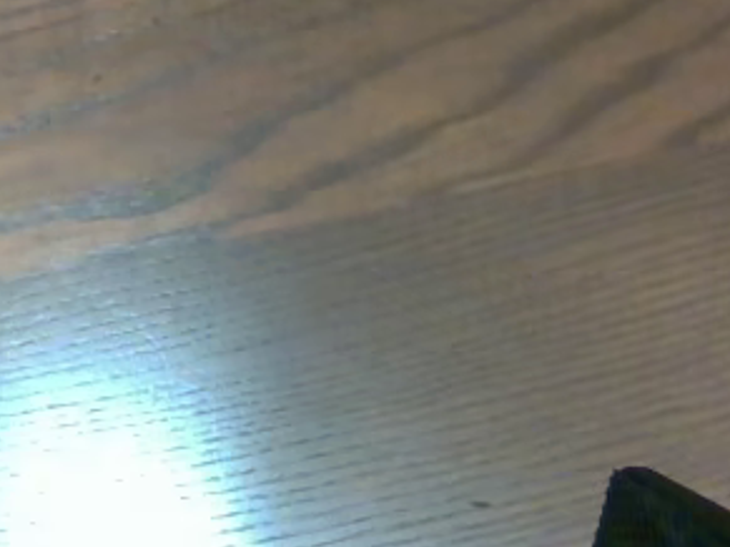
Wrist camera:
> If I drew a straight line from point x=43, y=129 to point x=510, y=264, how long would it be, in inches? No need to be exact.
around 6 inches
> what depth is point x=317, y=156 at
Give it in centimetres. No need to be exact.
around 26 centimetres
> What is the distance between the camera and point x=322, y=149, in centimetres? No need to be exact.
around 26 centimetres
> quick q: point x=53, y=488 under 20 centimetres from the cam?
no
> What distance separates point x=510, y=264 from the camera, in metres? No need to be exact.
around 0.28 metres
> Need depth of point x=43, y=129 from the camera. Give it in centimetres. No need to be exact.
around 25 centimetres
